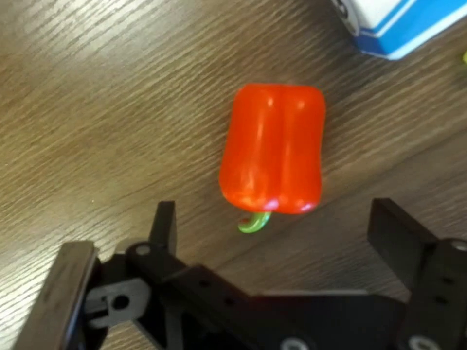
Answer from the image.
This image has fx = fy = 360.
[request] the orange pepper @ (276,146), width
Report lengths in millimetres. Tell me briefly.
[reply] I'd say 47 millimetres.
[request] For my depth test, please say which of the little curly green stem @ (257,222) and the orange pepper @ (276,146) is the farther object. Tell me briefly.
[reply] My answer is the little curly green stem.
